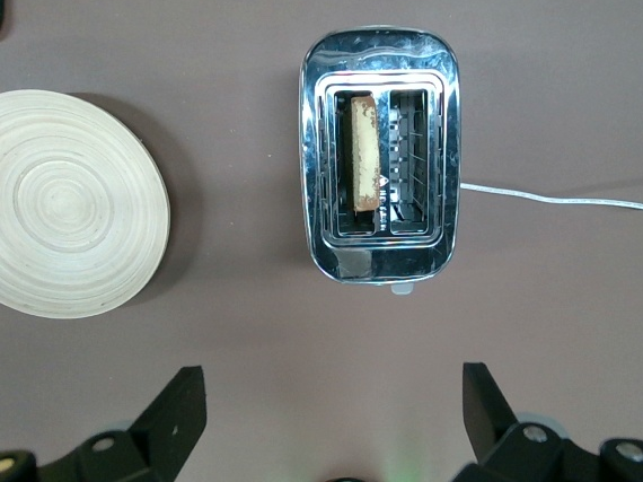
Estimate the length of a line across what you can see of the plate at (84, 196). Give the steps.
True span ≈ 28.9 cm
Edges: (85, 102), (85, 316)
Span in the image = 316 − 102 = 214 px
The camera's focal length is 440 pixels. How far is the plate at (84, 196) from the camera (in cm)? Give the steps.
Distance = focal length × true span ÷ span in the image = 440 × 28.9 ÷ 214 = 59.4 cm
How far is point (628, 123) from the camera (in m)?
0.601
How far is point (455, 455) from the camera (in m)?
0.700
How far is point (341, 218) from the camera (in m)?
0.437
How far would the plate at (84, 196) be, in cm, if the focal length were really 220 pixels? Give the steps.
Distance = focal length × true span ÷ span in the image = 220 × 28.9 ÷ 214 = 29.7 cm
